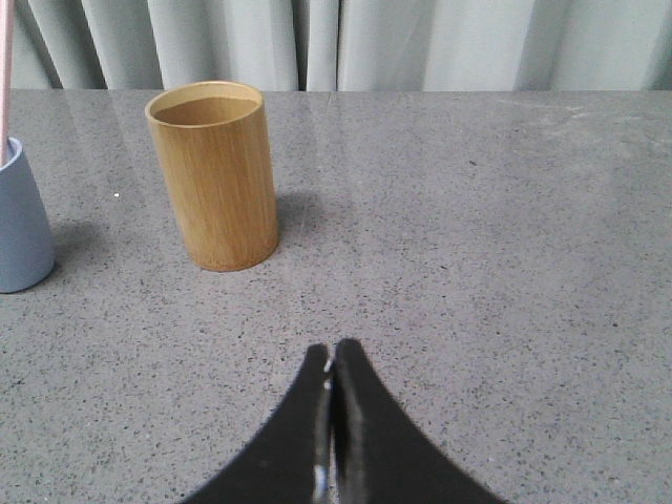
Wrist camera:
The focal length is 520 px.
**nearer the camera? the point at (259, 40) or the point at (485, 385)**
The point at (485, 385).

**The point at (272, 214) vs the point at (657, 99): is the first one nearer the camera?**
Yes.

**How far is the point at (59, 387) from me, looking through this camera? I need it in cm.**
33.5 centimeters.

